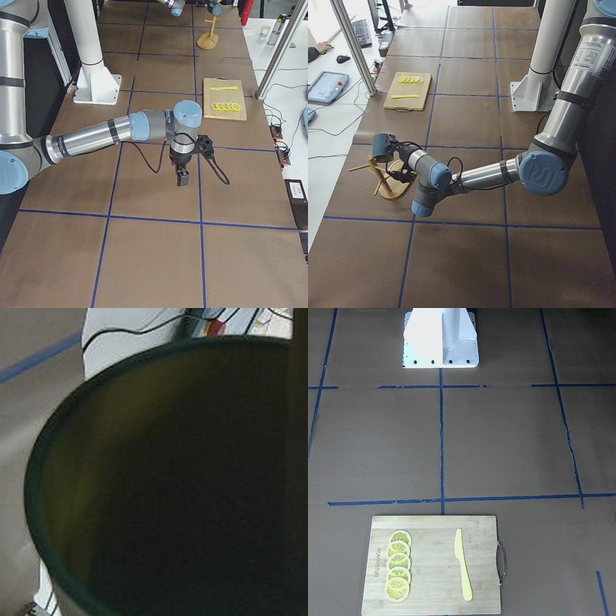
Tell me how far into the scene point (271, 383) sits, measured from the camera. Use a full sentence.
In this image, the depth of point (271, 383) is roughly 6.1 inches.
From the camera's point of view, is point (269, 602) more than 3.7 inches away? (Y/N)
Y.
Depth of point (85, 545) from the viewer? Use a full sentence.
The picture puts point (85, 545) at a depth of 6.3 inches.
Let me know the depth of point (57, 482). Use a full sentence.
As far as I can tell, point (57, 482) is 5.7 inches from the camera.
